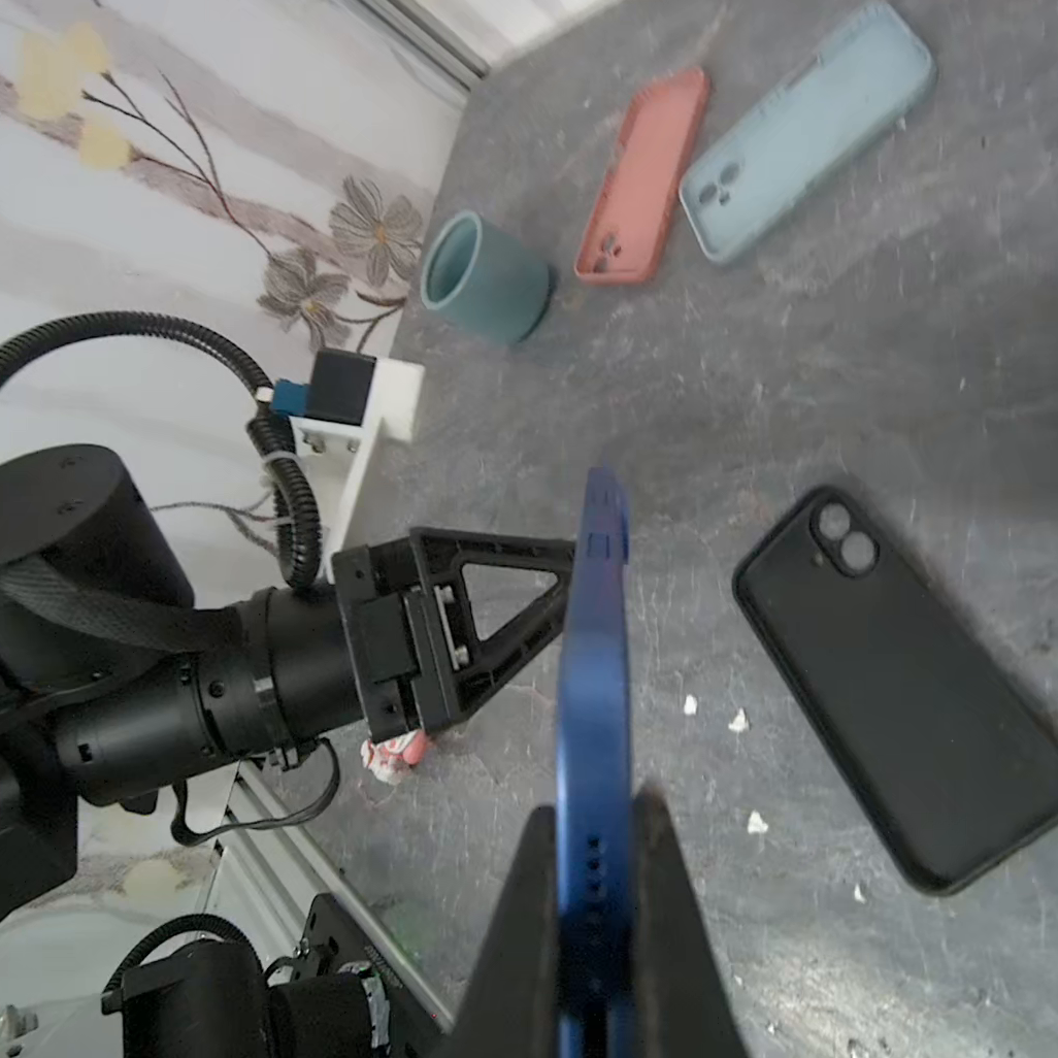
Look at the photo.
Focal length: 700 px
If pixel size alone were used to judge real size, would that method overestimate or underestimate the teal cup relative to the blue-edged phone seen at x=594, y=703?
underestimate
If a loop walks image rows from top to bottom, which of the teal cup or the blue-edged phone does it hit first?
the teal cup
